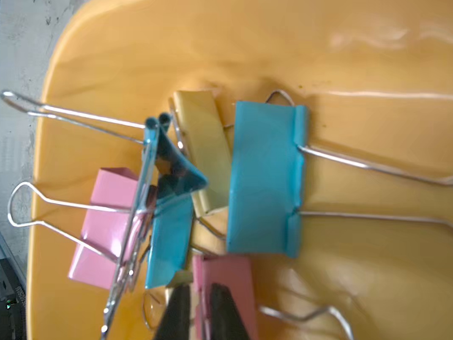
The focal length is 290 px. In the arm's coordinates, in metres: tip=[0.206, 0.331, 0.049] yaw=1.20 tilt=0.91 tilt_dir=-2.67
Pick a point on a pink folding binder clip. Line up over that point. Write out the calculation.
Pink folding binder clip: pixel (225, 273)
Going straight down, the gripper lands at: (237, 287)
Offset right in the image ≈ 0.000 m
Offset up in the image ≈ 0.008 m
Image right, in the arm's axes = (cos(yaw), sin(yaw)) = (cos(1.20), sin(1.20)) = (0.362, 0.932)
Image up, in the arm's axes = (-sin(yaw), cos(yaw)) = (-0.932, 0.362)
Move = offset right × image right + offset up × image up = 0.000 × (0.362, 0.932) + 0.008 × (-0.932, 0.362) = (-0.007, 0.003) m
Target = tip + move = (0.206, 0.331) + (-0.007, 0.003) = (0.199, 0.334) m
Length of the move = √((-0.007)² + 0.003²) = 0.008 m
Lined up already (within 0.02 m)? 0.008 < 0.02, so yes
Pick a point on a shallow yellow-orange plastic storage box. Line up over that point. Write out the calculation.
Shallow yellow-orange plastic storage box: pixel (368, 1)
Going straight down, the gripper lands at: (237, 287)
Offset right in the image ≈ 0.055 m
Offset up in the image ≈ 0.073 m
Image right, in the arm's axes = (cos(yaw), sin(yaw)) = (cos(1.20), sin(1.20)) = (0.362, 0.932)
Image up, in the arm's axes = (-sin(yaw), cos(yaw)) = (-0.932, 0.362)
Move = offset right × image right + offset up × image up = 0.055 × (0.362, 0.932) + 0.073 × (-0.932, 0.362) = (-0.048, 0.078) m
Target = tip + move = (0.206, 0.331) + (-0.048, 0.078) = (0.158, 0.409) m
Length of the move = √((-0.048)² + 0.078²) = 0.092 m
Lined up already (within 0.02 m)? 0.092 ≥ 0.02, so no
